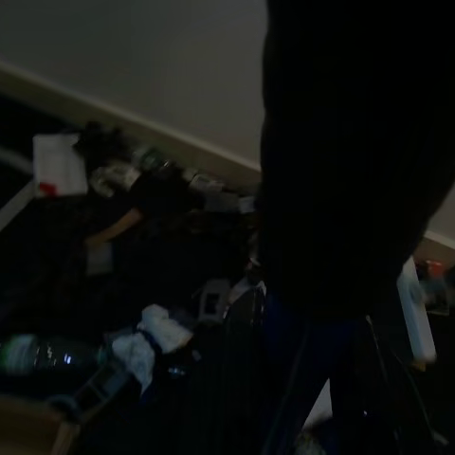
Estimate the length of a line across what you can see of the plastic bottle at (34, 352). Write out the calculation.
Actual size ≈ 5.0 cm
Endpoints: (34, 336), (34, 370)
Apparent size = 370 - 336 = 34 px
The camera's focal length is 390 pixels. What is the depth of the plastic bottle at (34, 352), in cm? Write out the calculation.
Depth = focal length * actual size / apparent size = 390 * 5.0 / 34 = 57.4 cm
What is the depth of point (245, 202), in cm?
88.7
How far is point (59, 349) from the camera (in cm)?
59.5
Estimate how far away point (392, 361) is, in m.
0.075
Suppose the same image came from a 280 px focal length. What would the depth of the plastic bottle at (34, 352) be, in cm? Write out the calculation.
Depth = focal length * actual size / apparent size = 280 * 5.0 / 34 = 41.2 cm
